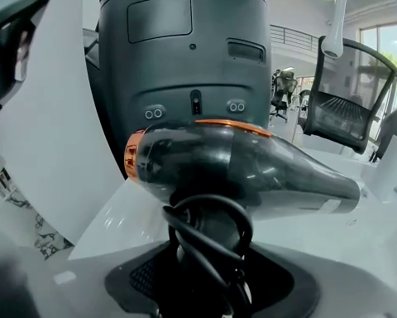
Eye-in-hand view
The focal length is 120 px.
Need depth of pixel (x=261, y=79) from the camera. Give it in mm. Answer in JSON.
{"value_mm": 325}

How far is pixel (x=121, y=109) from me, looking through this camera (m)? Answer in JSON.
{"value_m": 0.350}

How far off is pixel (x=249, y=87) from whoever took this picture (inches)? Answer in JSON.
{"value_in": 13.0}

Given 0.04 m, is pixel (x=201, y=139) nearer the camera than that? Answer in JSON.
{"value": false}

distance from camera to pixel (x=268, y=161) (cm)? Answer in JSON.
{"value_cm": 8.1}

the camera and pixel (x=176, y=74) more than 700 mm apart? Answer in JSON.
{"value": false}

